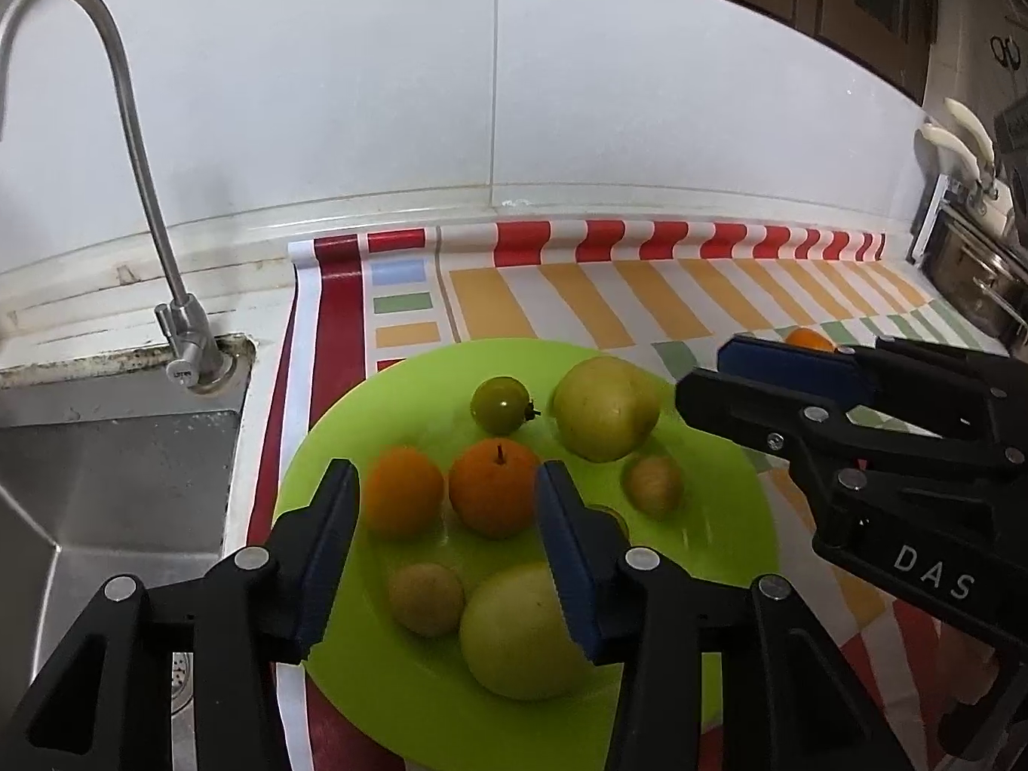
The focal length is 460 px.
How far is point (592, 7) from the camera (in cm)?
25.4
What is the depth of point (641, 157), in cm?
34.1
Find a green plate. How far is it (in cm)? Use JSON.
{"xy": [407, 690], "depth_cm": 12.5}
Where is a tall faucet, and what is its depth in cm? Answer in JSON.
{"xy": [197, 367], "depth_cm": 25.5}
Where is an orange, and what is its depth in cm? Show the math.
Position in the image: (403, 486)
Opposite edges: (402, 446), (402, 538)
Size in the image = 538 - 446 = 92 px
Real size ~ 3.7 cm
Depth = focal length * real size / size in the image = 460 * 3.7 / 92 = 18.5 cm
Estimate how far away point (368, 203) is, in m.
0.334
